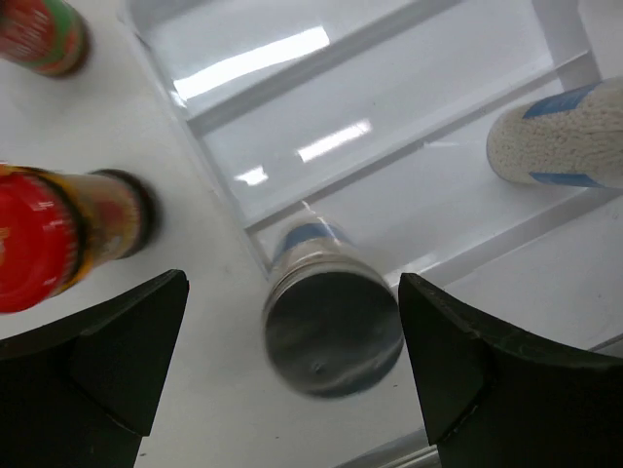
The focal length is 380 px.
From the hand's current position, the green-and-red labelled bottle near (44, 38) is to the left.
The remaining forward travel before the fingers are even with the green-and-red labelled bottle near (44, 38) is 15.5 cm.
